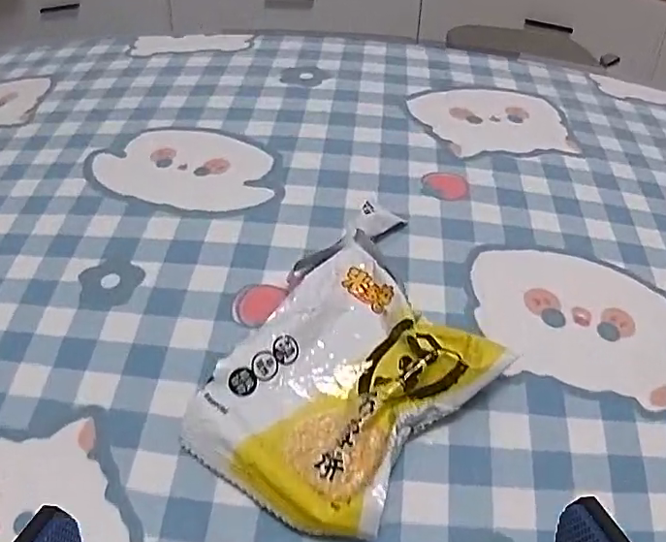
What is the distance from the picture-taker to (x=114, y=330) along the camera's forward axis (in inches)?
8.85

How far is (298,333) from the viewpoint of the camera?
21.1 cm

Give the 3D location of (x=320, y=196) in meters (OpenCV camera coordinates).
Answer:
(-0.006, -0.036, 0.285)

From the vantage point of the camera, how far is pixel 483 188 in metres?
0.295

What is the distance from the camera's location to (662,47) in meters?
1.177

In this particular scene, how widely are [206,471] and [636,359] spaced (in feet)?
0.571

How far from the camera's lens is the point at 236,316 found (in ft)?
0.758

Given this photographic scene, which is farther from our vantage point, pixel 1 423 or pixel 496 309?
pixel 496 309

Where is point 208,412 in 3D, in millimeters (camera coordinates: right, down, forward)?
(-40, 45, 186)

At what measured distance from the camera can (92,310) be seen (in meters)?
0.232

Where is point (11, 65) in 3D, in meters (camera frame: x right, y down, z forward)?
(-0.255, -0.174, 0.412)

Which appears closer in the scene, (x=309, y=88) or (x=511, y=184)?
(x=511, y=184)

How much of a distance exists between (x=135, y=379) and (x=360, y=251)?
0.099m

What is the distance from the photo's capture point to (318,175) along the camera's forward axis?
0.297m

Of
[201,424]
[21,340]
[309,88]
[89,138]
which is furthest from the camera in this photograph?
[309,88]

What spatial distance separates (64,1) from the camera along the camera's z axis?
1.260m

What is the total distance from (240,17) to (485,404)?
1.280 metres

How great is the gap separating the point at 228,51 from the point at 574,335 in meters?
0.307

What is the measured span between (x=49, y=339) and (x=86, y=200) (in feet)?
0.295

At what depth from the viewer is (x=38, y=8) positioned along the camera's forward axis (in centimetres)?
127.0

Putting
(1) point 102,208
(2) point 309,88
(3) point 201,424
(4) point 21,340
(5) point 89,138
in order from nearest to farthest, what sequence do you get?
(3) point 201,424 < (4) point 21,340 < (1) point 102,208 < (5) point 89,138 < (2) point 309,88

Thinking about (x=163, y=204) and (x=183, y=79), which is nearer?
(x=163, y=204)
